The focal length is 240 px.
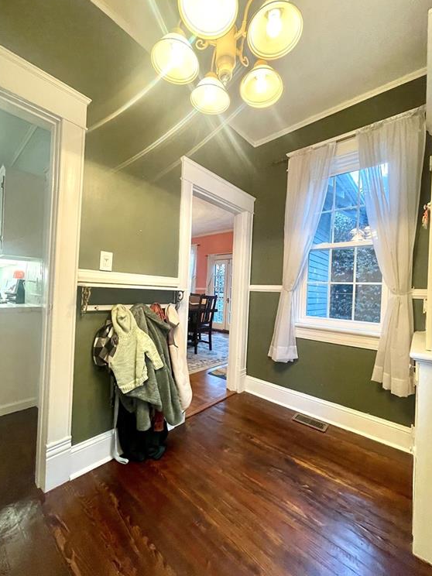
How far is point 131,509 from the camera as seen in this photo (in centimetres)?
120

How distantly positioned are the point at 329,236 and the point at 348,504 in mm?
2036

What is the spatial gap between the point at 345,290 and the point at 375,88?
5.55ft

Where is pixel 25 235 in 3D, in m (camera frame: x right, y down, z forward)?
(-1.80, -0.49, 2.28)

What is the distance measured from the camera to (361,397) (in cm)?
201

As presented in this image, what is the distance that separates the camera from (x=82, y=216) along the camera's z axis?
1.43 metres

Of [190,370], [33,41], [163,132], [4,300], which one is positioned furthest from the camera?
[190,370]

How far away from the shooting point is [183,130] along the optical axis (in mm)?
1987

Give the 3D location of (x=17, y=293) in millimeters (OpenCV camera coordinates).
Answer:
(-2102, 63, 2548)

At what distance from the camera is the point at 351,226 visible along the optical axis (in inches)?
87.8

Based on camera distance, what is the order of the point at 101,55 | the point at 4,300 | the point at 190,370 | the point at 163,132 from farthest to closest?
the point at 190,370, the point at 4,300, the point at 163,132, the point at 101,55

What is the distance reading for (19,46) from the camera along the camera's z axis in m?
1.20

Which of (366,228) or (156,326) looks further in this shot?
(366,228)

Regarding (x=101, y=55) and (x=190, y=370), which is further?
(x=190, y=370)

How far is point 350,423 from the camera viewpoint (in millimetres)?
2043

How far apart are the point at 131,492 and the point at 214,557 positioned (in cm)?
55

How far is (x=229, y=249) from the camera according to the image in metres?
6.52

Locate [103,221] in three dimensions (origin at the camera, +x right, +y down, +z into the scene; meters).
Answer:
(-0.71, -0.42, 1.53)

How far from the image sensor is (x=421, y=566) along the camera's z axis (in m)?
1.01

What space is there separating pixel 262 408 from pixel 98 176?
2388 millimetres

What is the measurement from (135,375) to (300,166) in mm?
2360

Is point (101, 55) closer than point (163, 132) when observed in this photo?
Yes

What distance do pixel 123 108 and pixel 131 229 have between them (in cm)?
78
